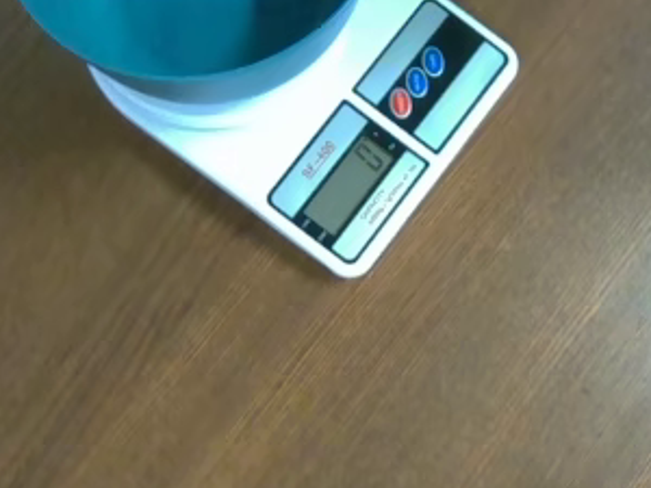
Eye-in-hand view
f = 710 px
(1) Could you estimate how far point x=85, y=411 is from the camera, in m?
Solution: 0.355 metres
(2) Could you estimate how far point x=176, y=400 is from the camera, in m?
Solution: 0.355 metres
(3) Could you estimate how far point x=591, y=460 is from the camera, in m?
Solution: 0.342 metres
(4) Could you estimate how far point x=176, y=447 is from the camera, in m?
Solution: 0.350 metres
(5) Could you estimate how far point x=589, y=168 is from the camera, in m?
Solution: 0.378 metres
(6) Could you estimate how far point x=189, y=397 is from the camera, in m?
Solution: 0.356 metres
